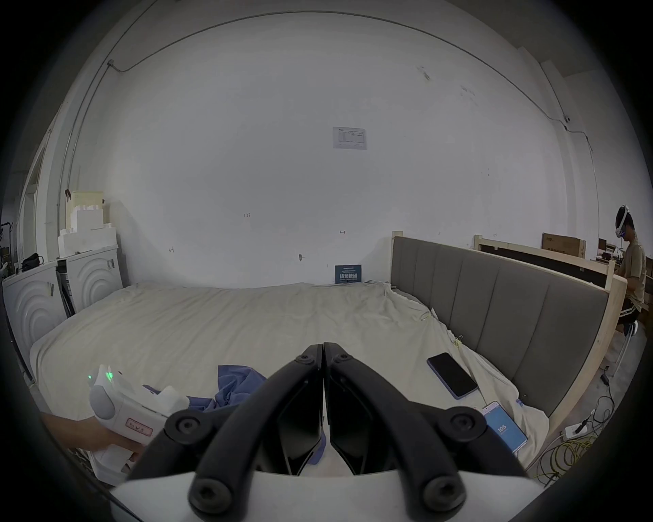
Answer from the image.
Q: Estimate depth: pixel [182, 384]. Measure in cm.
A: 35.4 cm
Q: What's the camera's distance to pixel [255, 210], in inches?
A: 44.2 in
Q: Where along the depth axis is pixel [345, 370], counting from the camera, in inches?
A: 2.9 in
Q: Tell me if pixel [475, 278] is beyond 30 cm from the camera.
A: yes
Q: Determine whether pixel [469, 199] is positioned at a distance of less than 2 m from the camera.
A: yes
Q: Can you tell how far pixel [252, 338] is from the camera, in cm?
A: 61.2 cm
